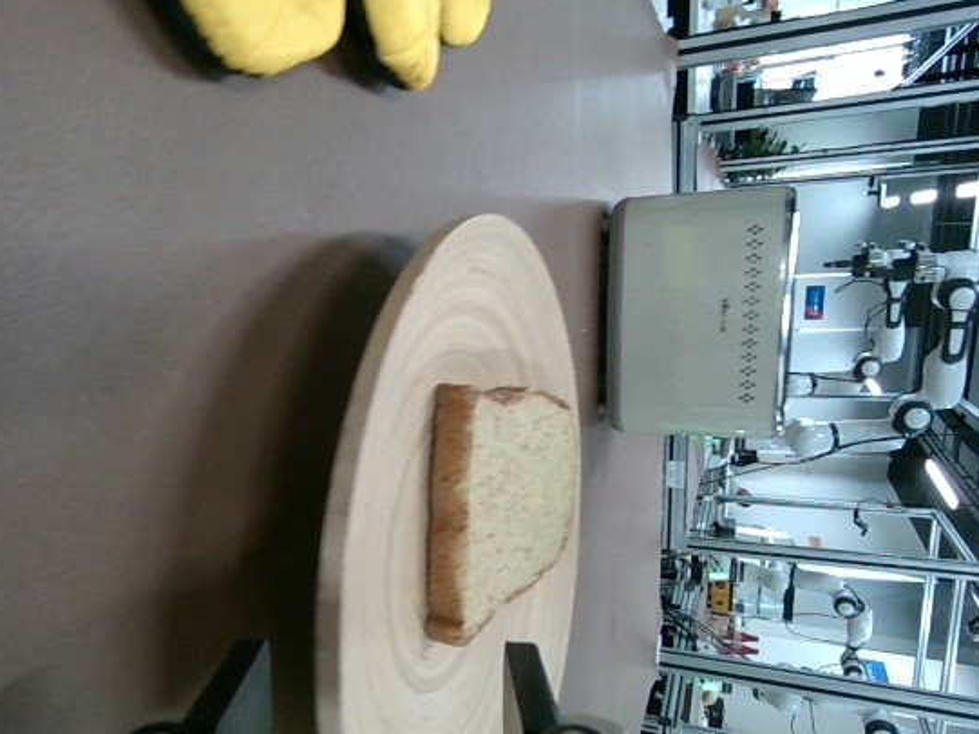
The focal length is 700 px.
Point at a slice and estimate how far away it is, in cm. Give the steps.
Pixel: (505, 443)
Edges: (498, 608), (509, 388)
Apparent span = sqrt((509 - 498)^2 + (608 - 388)^2) = 220 px
Actual span ≈ 10.8 cm
Depth = focal length * actual span / apparent span = 700 * 10.8 / 220 = 34.4 cm
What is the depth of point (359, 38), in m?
0.253
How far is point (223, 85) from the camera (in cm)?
20.1
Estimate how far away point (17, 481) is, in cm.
14.9
